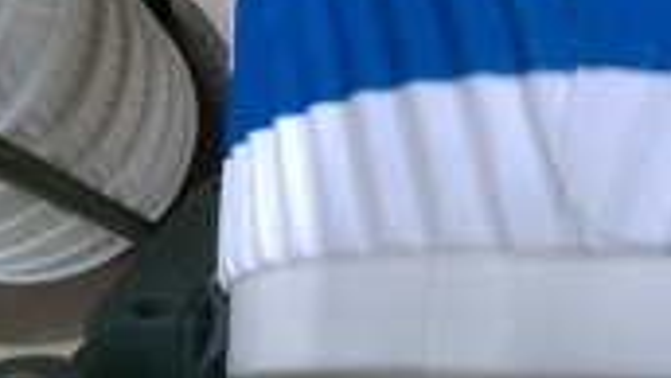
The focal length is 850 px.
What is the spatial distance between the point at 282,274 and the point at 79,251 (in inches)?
5.96

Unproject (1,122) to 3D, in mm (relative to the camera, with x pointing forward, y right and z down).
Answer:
(146, -53, -11)

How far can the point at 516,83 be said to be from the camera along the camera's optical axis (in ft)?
0.183

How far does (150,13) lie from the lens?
231 millimetres

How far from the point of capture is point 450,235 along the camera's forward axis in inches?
2.24

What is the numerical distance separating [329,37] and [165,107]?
14.9cm

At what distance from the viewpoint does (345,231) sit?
0.061 m

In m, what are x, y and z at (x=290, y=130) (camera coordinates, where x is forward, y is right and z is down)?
(0.064, -0.003, -0.004)

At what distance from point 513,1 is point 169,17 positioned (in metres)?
0.191

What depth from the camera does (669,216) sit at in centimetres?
5.3

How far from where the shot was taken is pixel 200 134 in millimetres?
226

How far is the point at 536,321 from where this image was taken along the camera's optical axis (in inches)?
2.14

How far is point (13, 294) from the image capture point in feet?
0.729

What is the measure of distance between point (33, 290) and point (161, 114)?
0.057 m

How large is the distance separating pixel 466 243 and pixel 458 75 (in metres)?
0.011

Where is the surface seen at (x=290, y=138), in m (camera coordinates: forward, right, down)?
(0.064, -0.003, -0.004)

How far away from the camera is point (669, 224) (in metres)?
0.053
